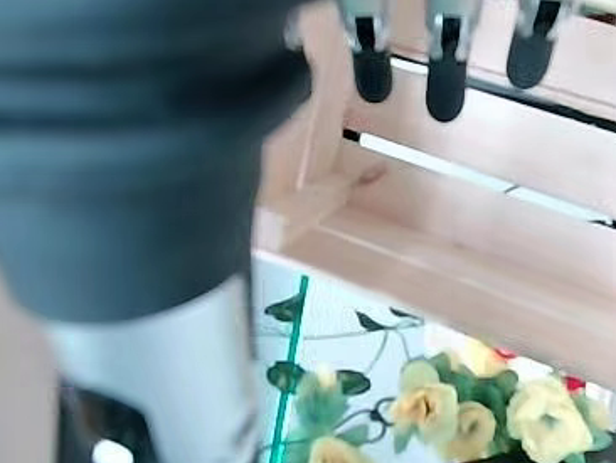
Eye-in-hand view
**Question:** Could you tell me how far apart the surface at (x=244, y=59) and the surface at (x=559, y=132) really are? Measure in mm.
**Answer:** 334 mm

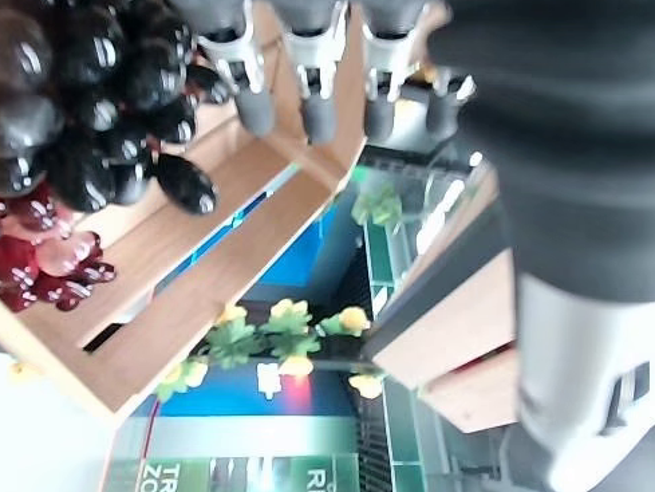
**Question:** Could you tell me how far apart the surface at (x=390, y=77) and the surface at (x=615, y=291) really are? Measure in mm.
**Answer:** 119 mm

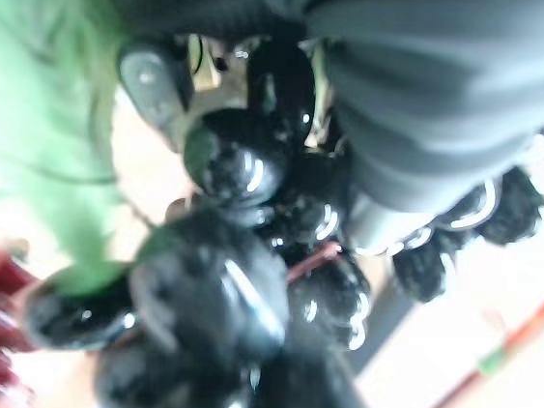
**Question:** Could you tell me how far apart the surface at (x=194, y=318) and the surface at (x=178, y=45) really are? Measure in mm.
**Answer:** 71 mm

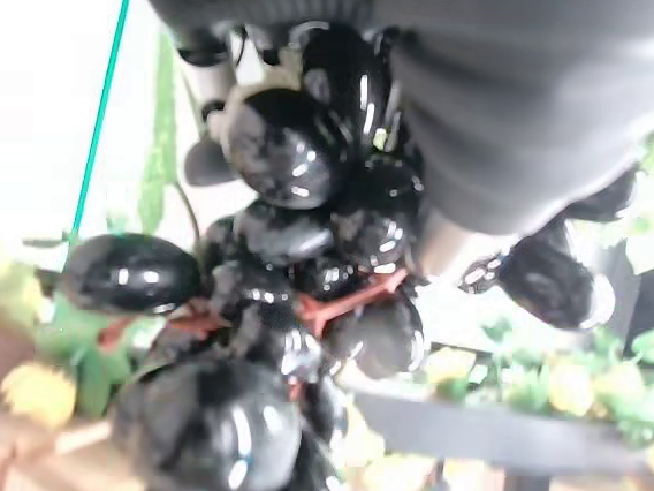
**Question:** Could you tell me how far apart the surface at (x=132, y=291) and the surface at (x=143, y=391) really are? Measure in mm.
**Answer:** 24 mm

